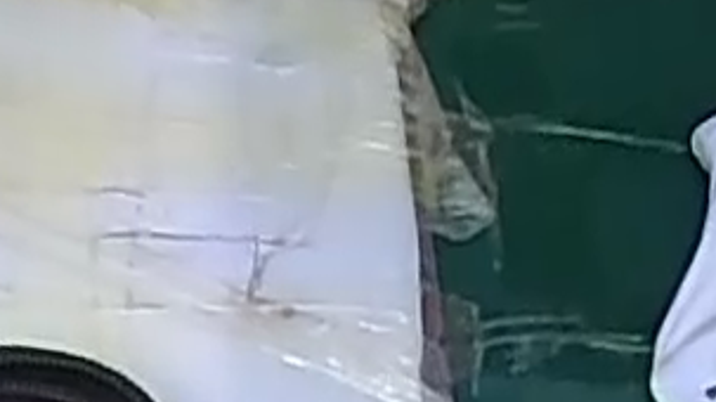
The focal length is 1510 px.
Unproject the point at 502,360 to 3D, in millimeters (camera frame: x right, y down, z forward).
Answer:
(55, 61, 572)

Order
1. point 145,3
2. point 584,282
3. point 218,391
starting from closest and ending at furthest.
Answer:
1. point 218,391
2. point 584,282
3. point 145,3

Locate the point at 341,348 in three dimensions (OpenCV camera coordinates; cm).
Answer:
(-0.6, 5.5, 56.0)

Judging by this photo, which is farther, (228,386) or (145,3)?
(145,3)

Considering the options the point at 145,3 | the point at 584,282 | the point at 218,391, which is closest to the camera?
the point at 218,391

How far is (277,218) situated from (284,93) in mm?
81

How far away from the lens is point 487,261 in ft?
1.98

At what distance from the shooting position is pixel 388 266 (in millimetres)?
579

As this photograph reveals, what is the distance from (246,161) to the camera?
620mm

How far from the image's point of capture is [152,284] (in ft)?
1.88

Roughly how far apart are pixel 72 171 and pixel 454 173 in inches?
6.14

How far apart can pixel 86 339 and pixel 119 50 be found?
15.9 cm

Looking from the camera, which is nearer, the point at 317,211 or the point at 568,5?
the point at 317,211

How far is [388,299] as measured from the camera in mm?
570

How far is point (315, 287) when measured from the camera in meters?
0.57

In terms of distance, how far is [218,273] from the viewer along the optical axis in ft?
1.89

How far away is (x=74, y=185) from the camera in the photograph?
0.61m

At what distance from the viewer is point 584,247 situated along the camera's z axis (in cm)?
61.4

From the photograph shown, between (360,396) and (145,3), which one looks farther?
(145,3)

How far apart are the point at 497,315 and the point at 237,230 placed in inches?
4.18

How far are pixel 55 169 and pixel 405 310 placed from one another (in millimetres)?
154

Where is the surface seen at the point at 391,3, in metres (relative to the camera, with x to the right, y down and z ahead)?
(0.015, -0.089, 0.683)

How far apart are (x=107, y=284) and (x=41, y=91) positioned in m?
0.10
